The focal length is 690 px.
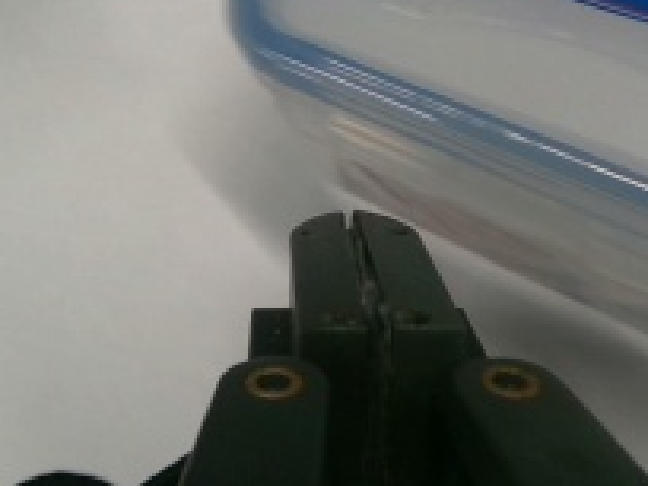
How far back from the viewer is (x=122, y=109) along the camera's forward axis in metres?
0.18

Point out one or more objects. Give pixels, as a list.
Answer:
- small box [636,55]

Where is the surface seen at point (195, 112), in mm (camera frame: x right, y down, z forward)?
(-33, -33, 174)

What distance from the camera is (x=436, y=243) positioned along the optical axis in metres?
0.14

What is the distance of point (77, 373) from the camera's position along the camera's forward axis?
0.15 meters

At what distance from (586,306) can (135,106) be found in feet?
0.39

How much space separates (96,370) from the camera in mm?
147

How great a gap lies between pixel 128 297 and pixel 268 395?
3.63 inches

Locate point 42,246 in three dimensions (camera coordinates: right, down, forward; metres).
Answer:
(-0.068, 0.001, 0.164)

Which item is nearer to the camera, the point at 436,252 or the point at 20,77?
the point at 436,252

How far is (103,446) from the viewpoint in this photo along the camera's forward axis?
5.48 inches

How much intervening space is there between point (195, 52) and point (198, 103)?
0.70 inches

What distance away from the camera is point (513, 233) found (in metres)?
0.14

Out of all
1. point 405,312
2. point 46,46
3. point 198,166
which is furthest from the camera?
point 46,46

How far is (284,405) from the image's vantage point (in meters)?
0.07

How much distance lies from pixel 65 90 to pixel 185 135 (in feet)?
0.14

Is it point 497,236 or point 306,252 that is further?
point 497,236

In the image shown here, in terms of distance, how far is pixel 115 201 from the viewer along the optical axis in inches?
6.56
